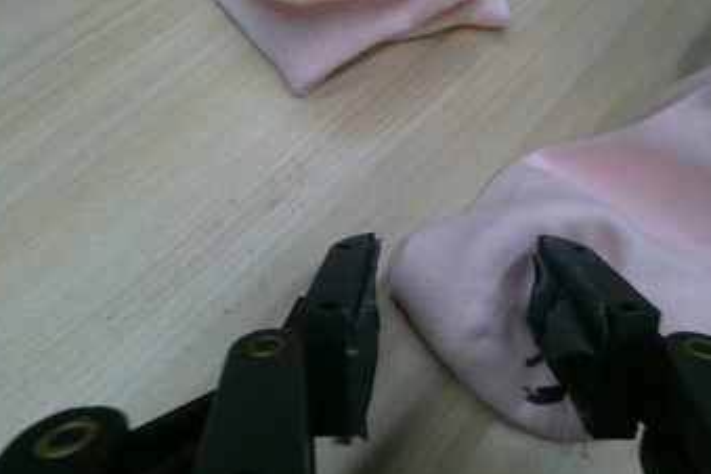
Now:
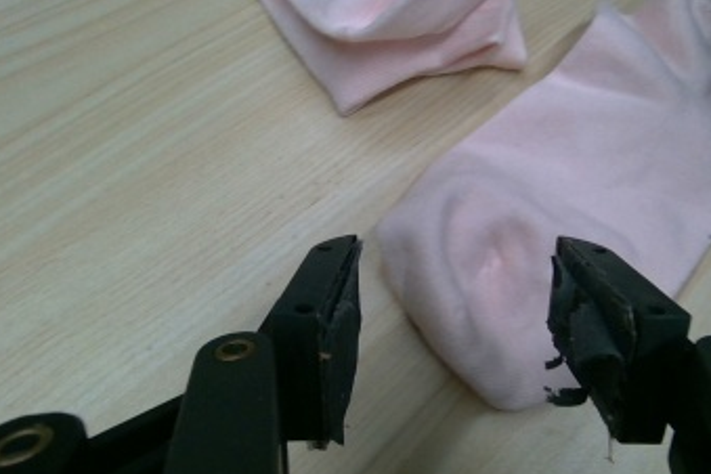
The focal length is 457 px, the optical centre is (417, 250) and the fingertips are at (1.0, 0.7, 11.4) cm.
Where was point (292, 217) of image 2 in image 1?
[248, 225]
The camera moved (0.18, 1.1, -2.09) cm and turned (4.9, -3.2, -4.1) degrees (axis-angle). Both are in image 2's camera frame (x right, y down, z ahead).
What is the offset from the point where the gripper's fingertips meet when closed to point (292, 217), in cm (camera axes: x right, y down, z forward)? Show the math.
Match in image 1: (248, 225)
Lens distortion: small
With the camera's turn undone = (248, 225) rotated by (-4.9, 3.2, 4.1) degrees = (278, 253)
Parallax in y = 253 − 217 = 36 px
Pixels from centre = 253 − 250 = 3 px
Depth = (focal length × move down − pixels from centre × move ahead) / parallax = (457 × 1.1 − 3 × (-2.09)) / 36 = (502.7 − (-6.27)) / 36 = 508.97 / 36 = 14.1 cm
Right of the camera = (x − centre x) × depth / focal length = (292 − 417) × 14.1 / 457 = -3.9 cm
Down from the camera = (y − centre y) × depth / focal length = (217 − 250) × 14.1 / 457 = -1.0 cm
From the fingertips = (right, down, depth) − fingertips = (-3.9, -1.0, 14.1) − (1.0, 0.7, 11.4) = (-4.9, -1.7, 2.7) cm
Would closing now pinch that exact spot? no
